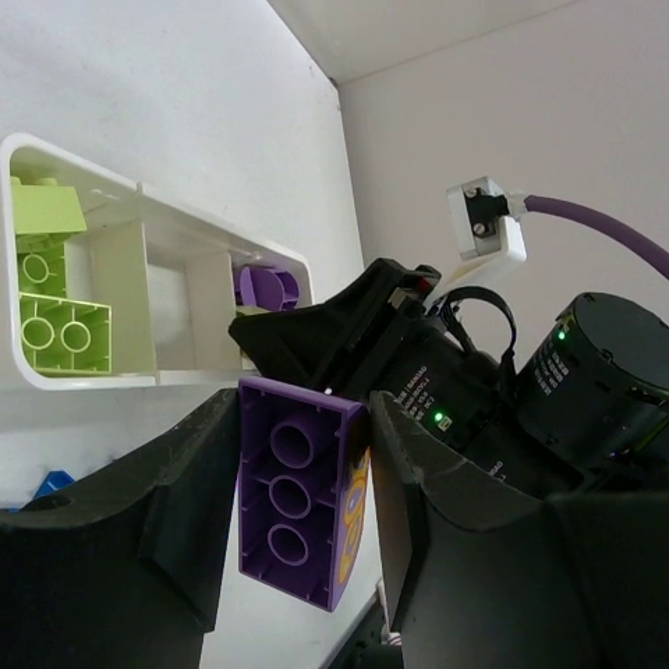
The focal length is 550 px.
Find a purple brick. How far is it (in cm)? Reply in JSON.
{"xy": [305, 438], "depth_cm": 14.8}
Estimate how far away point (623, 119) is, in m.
0.730
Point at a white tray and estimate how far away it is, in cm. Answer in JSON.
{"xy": [156, 258], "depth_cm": 35.2}
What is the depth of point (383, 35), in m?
0.771
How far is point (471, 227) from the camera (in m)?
0.272
